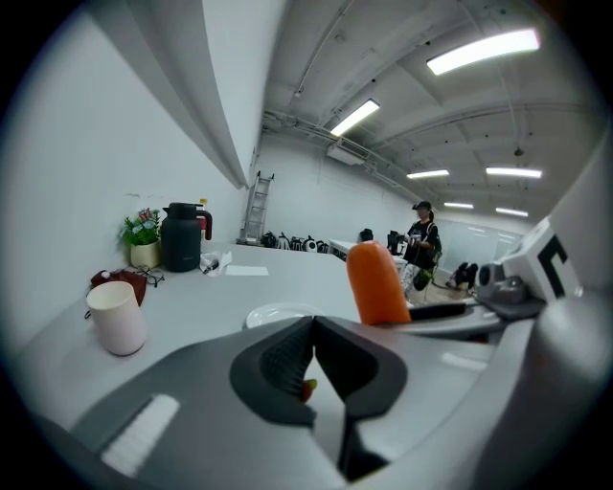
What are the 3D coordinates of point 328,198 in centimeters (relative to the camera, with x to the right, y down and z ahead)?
(55.9, -132.9, 396.0)

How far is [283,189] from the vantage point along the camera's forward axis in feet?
11.646

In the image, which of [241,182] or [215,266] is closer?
[215,266]

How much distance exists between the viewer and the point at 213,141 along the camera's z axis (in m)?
0.812

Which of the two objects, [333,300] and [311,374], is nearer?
[311,374]

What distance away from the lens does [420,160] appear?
345.5 cm

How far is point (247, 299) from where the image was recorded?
34.7 centimetres

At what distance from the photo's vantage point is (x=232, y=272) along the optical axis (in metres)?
0.468

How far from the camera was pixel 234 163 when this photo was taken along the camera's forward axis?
1.361m

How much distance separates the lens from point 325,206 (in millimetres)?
3968

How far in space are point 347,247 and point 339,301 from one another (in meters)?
1.113

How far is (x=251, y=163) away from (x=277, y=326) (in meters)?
3.298

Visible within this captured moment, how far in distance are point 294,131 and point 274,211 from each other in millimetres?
2153

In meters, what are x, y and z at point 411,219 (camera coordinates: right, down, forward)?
(4.271, -1.068, 5.208)

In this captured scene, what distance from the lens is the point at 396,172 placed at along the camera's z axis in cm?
422.2

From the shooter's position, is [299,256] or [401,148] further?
[401,148]

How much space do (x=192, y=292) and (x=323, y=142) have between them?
14.757 ft

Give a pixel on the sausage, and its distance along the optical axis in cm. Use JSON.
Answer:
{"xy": [374, 285], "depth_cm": 11.7}

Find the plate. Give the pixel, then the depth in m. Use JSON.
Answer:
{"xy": [275, 315], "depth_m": 0.299}
